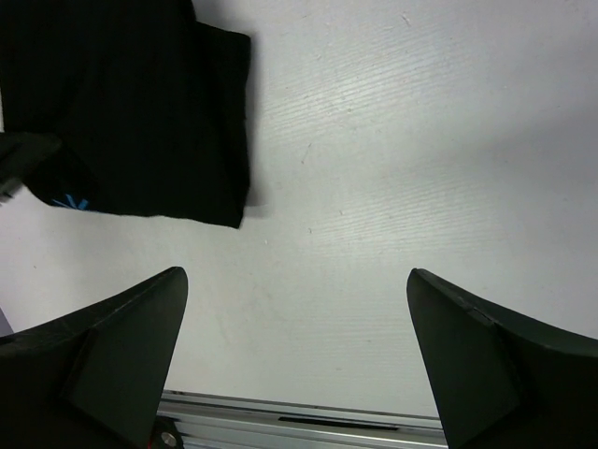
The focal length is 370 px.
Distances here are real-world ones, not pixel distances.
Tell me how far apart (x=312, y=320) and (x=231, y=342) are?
0.427 feet

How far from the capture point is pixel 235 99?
1.101 ft

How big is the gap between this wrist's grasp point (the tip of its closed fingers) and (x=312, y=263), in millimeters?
227

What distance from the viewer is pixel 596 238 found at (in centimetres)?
26.5

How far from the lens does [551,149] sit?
257 millimetres

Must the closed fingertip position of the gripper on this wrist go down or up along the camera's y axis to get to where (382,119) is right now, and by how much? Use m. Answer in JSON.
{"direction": "up", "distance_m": 0.103}

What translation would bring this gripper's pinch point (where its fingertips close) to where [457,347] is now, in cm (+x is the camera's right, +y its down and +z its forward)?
(4.7, 1.5, -5.0)

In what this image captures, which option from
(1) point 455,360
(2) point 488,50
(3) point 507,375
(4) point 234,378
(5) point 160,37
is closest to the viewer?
(3) point 507,375

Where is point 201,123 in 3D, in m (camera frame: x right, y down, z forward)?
(-0.092, -0.095, 0.352)

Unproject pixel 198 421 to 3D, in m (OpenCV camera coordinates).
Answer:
(-0.152, 0.305, 0.563)

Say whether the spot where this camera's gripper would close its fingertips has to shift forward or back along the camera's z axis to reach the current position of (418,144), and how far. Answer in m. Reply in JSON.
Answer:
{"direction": "forward", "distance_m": 0.144}

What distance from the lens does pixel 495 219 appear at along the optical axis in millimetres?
289

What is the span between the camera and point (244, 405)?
1.653 feet

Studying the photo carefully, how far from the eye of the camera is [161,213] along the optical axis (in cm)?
41.9

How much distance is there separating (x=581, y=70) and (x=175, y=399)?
0.63 m

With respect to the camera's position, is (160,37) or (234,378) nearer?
(160,37)

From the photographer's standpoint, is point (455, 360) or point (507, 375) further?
point (455, 360)

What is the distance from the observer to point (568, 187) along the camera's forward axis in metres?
0.26

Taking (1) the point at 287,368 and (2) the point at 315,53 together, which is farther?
(1) the point at 287,368

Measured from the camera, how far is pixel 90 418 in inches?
3.24

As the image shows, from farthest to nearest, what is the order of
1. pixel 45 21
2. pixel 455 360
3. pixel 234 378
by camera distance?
pixel 234 378 → pixel 45 21 → pixel 455 360

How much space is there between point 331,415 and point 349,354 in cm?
10.5

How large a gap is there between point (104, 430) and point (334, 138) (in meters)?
0.27

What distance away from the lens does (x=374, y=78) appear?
289 millimetres

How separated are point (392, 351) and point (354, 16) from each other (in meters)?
0.31

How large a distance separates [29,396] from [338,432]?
1.500ft

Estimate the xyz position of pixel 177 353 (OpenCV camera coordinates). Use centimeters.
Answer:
(-17.1, 18.6, 52.4)
